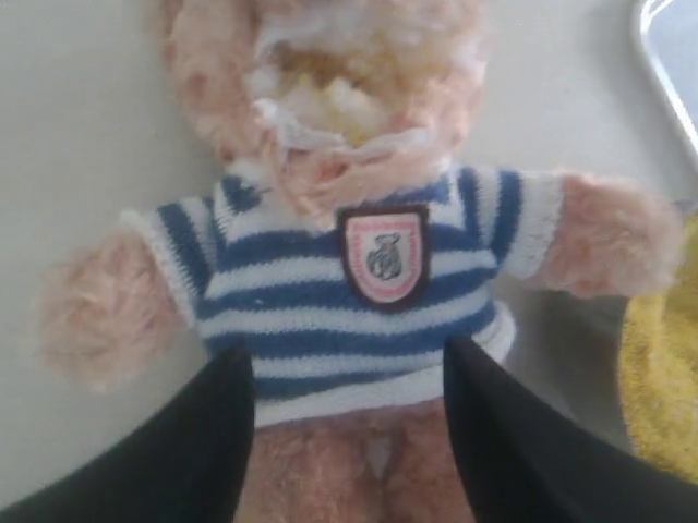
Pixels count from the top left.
Point (x=676, y=227) is at a depth of 18.7 centimeters.
The depth of point (x=617, y=44) is 32.8 centimeters.
Point (x=390, y=467) has a depth from the camera of 20.2 centimeters.
Weighing point (x=211, y=196) against point (x=302, y=213) for camera distance, the nearer is point (x=302, y=213).
Out of point (x=402, y=69) and point (x=123, y=108), the one further from the camera is point (x=123, y=108).
Straight-line distance, point (x=123, y=108) to point (x=617, y=44): 28.3 centimeters.
